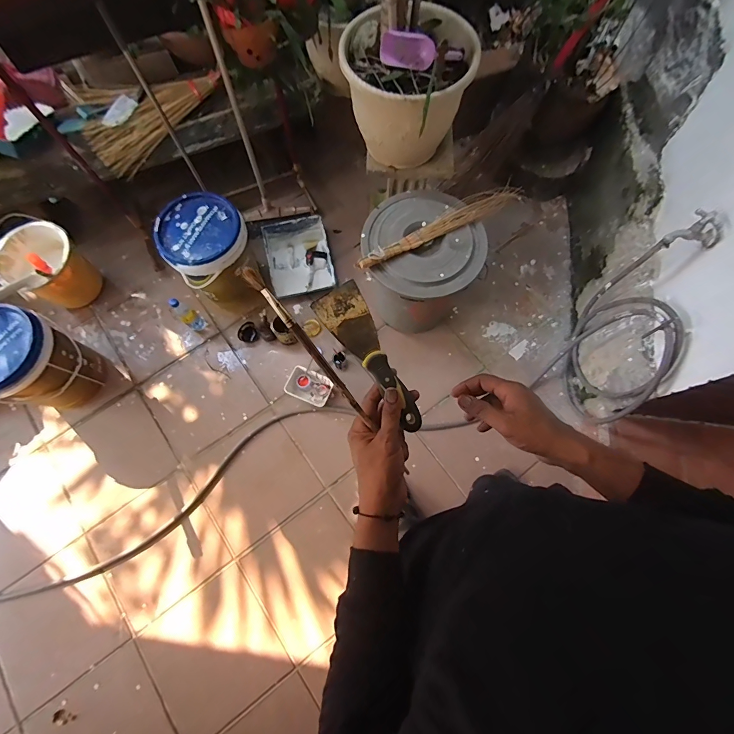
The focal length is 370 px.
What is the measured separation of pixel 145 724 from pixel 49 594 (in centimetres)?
52.4

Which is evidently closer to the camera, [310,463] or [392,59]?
[392,59]

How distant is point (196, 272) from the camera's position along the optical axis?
132.5cm

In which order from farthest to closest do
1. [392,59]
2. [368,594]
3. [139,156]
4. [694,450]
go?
[139,156], [694,450], [392,59], [368,594]

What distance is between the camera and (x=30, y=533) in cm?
131.4

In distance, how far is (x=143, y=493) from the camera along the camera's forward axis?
1361mm

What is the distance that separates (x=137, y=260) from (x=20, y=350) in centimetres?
53.2

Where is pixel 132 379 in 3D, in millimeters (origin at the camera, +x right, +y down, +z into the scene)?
(-932, 50, 1475)

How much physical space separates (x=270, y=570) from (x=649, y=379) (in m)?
1.371

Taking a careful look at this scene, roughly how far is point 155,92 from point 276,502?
5.056 feet

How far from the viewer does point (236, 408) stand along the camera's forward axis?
4.766ft

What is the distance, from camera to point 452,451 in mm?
1382

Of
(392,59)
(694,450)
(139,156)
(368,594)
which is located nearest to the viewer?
(368,594)

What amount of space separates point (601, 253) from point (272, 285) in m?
1.273

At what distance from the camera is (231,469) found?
1381mm

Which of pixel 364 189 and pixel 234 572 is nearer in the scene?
pixel 234 572

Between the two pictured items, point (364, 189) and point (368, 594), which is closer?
point (368, 594)

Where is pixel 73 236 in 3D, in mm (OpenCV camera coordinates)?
(-1137, -506, 1437)

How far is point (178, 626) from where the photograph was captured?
1.232 meters

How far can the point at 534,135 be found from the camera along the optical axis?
1455 millimetres

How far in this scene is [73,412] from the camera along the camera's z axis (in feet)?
4.693

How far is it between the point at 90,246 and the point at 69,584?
4.055ft

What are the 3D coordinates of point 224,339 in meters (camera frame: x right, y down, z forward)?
(-0.588, -0.115, 1.531)
